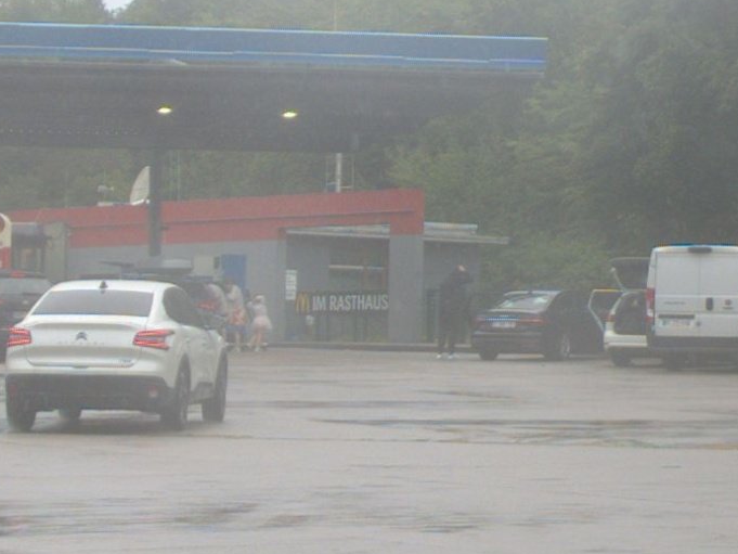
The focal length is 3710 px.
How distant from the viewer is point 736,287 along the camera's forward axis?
211ft

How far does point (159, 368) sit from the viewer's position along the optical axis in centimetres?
3598

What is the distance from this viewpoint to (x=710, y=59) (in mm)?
74048

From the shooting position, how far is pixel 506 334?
236 ft

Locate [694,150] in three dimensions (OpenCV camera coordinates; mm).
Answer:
(6558, -2546, 74844)

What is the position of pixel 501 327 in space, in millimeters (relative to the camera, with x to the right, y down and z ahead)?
(2555, 982, 72020)

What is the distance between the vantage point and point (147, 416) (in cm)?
3602

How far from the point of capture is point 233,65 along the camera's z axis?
78.6 m

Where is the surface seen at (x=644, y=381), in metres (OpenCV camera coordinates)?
(5.01, 1.89, 67.63)

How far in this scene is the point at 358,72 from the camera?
7880 centimetres

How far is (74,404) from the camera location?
1423 inches

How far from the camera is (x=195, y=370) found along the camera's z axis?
36.2 meters

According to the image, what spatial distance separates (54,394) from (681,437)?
6.11 m
